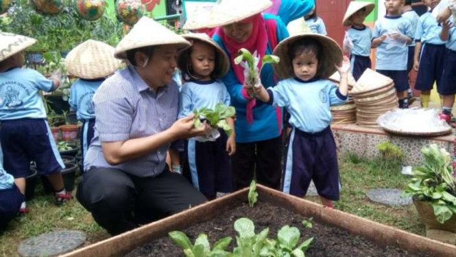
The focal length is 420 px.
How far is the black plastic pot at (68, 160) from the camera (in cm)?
430.1
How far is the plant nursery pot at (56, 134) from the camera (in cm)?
482.4
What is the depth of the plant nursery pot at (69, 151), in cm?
446.1
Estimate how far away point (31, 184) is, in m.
3.740
